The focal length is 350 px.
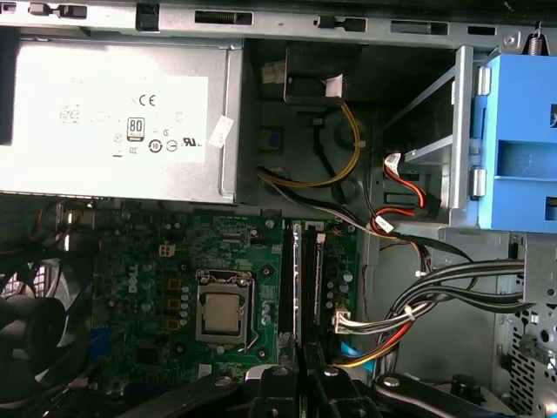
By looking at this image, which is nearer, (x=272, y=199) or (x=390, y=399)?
(x=390, y=399)

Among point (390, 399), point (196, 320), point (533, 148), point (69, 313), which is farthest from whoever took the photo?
point (196, 320)

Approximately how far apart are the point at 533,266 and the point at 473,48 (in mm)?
108

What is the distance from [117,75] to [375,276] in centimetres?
26.4

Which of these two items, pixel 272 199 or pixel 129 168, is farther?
pixel 272 199

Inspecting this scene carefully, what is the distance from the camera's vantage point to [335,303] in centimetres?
30.2

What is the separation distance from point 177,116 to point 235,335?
21.0 centimetres

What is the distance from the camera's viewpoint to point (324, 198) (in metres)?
0.318

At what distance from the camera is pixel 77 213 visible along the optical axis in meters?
0.282

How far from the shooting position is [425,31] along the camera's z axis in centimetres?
16.0

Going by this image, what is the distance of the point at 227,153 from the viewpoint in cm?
17.0

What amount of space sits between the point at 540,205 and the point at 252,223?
0.698 feet

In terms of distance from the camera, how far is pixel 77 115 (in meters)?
0.171

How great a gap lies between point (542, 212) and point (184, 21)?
188 mm

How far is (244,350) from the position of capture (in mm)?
311

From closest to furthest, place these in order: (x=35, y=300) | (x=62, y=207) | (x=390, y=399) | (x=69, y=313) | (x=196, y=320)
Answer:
(x=390, y=399), (x=35, y=300), (x=69, y=313), (x=62, y=207), (x=196, y=320)

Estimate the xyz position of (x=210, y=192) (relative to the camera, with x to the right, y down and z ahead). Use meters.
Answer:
(-0.033, -0.010, 0.170)

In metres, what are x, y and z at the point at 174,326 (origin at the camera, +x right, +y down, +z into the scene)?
(-0.092, 0.101, 0.307)

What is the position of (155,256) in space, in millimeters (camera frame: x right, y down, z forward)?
(-111, 39, 313)

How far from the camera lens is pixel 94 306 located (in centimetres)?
30.8

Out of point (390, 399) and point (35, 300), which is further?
point (35, 300)

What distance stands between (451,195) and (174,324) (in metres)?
0.250

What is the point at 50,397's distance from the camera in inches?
8.88
